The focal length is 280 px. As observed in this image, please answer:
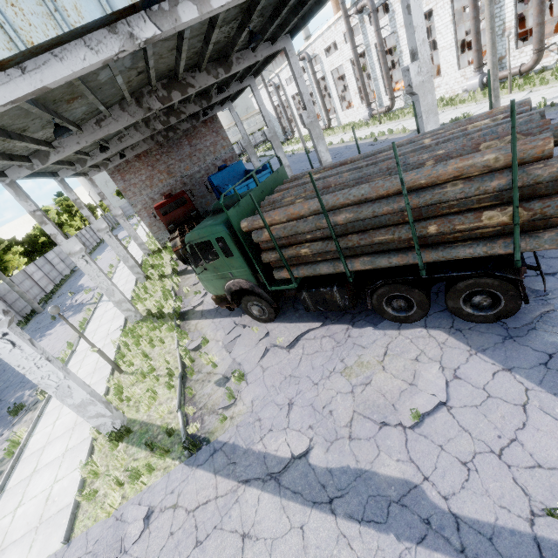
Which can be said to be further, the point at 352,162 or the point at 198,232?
the point at 198,232

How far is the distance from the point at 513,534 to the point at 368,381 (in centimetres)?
290

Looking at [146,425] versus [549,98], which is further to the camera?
[549,98]

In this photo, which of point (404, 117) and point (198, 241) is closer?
point (198, 241)

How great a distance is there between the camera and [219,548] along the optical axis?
15.5 ft

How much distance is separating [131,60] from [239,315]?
28.9 feet

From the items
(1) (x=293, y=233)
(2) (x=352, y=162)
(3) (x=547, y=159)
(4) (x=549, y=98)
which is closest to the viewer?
(3) (x=547, y=159)

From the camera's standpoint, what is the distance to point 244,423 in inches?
257

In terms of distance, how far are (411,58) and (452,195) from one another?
6.13 m

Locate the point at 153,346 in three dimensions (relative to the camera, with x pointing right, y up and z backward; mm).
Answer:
(-5073, -2740, -11312)

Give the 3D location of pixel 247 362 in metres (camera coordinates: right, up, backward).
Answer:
(-0.93, -2.45, -8.20)

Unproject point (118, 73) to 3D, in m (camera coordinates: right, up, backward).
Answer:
(-4.62, 5.89, -8.01)

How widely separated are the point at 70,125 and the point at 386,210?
1091cm

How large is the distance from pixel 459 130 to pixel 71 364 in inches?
687

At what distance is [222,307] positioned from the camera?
31.9 feet

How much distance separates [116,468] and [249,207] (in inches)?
295

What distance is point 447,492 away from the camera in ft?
13.3

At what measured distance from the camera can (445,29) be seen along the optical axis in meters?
23.1

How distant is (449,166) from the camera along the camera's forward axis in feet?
14.0

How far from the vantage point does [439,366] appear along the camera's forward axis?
219 inches

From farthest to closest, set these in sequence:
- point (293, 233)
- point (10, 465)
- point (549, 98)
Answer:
1. point (549, 98)
2. point (10, 465)
3. point (293, 233)

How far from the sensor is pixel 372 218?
18.0ft

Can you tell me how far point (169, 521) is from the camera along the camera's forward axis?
5430 millimetres
